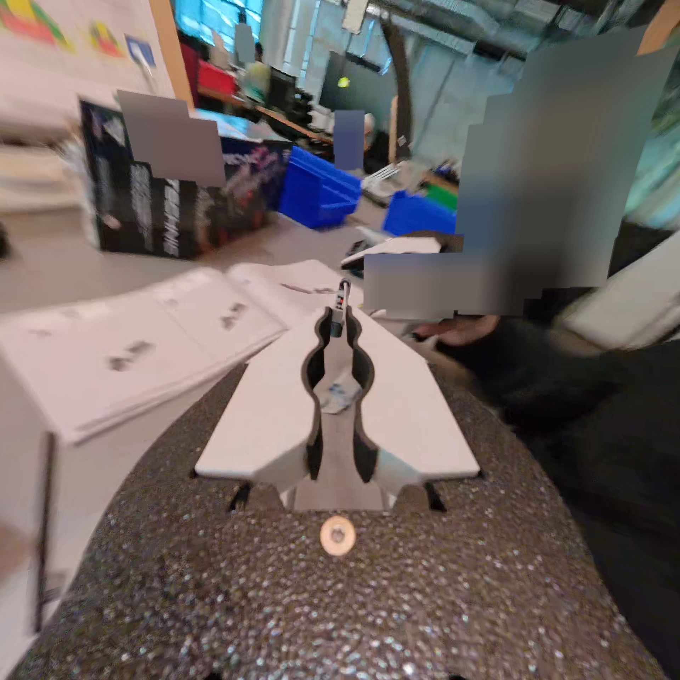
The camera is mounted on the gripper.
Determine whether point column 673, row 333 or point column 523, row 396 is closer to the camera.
That would be point column 523, row 396.

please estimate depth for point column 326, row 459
Maybe 224 mm.

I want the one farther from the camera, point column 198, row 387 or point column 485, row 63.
Farther: point column 485, row 63

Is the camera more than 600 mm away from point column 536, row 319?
Yes.

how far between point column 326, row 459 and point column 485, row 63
About 7282 mm, straight-line.

